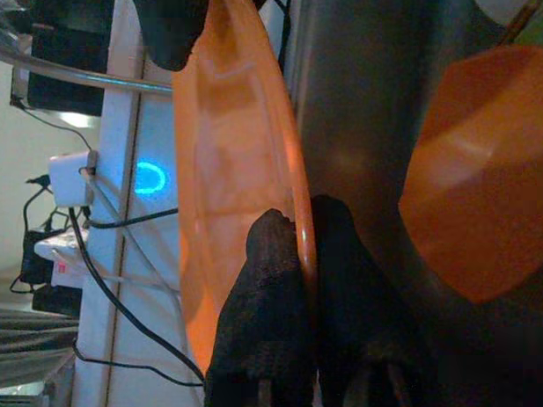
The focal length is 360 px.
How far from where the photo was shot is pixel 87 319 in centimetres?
45.0

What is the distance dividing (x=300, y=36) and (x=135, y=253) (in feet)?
1.154

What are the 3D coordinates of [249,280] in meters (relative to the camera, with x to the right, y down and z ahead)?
(-0.004, 0.015, 0.068)

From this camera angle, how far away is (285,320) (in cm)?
6.1

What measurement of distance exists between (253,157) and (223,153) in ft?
0.103

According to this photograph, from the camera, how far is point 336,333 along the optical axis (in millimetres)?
61

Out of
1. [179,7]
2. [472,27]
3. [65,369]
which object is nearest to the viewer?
[179,7]

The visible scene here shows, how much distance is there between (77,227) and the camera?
47.3 centimetres

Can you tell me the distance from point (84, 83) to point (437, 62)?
421 millimetres

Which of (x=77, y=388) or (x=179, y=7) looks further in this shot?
(x=77, y=388)

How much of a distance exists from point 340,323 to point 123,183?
17.81 inches

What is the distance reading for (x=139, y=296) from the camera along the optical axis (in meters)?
0.478

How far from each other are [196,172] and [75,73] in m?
0.308

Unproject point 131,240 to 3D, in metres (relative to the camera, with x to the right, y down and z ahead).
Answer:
(-0.169, 0.045, 0.430)

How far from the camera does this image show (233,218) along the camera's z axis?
0.559ft

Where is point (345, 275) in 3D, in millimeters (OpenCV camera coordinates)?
(14, 13, 66)

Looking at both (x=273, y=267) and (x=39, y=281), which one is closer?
(x=273, y=267)

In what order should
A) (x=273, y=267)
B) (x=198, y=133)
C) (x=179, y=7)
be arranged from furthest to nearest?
1. (x=198, y=133)
2. (x=179, y=7)
3. (x=273, y=267)

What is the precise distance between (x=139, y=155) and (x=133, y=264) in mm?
146

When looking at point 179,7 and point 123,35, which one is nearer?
point 179,7

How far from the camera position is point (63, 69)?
41.1 centimetres

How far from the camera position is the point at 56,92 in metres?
0.518

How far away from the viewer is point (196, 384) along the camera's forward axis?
462 millimetres
